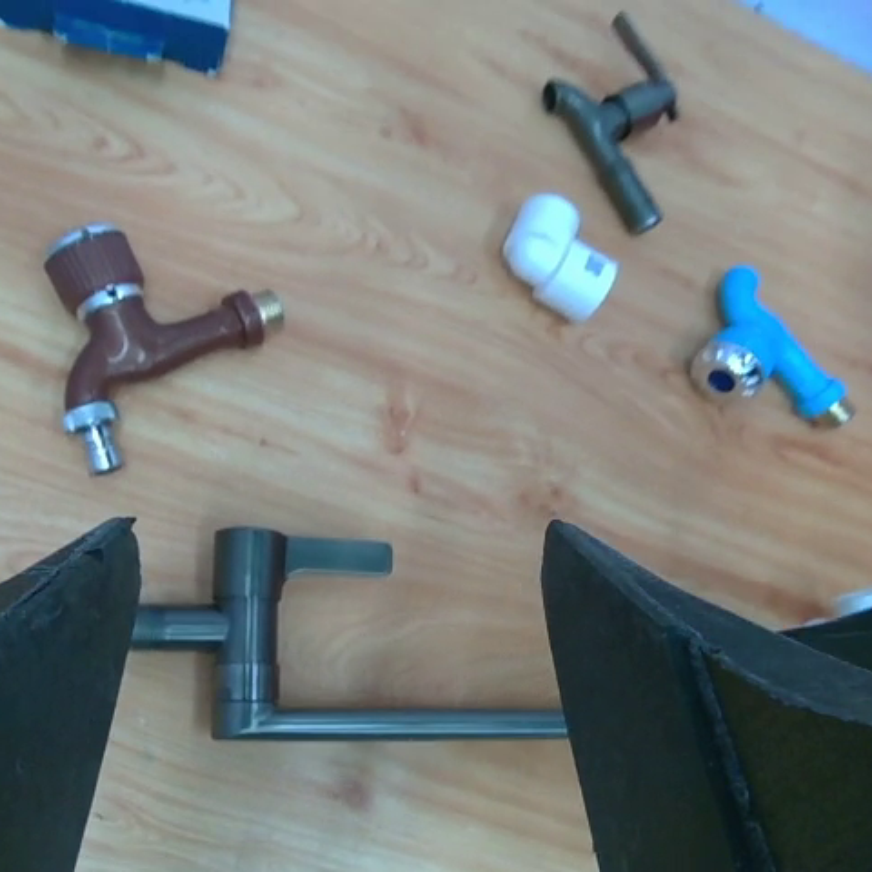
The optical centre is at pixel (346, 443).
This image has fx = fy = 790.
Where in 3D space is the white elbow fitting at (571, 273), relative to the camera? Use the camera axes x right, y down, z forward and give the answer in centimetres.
11.7, -8.9, 40.9
